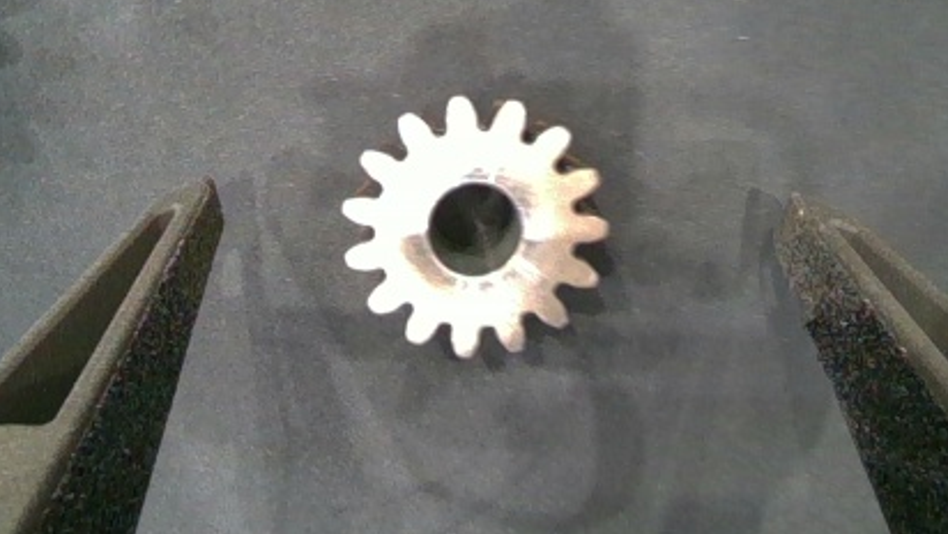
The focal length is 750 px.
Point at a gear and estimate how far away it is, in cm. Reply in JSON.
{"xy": [479, 226], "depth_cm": 13.6}
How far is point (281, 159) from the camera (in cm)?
13.9
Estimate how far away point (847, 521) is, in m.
0.152
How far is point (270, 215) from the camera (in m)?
0.141
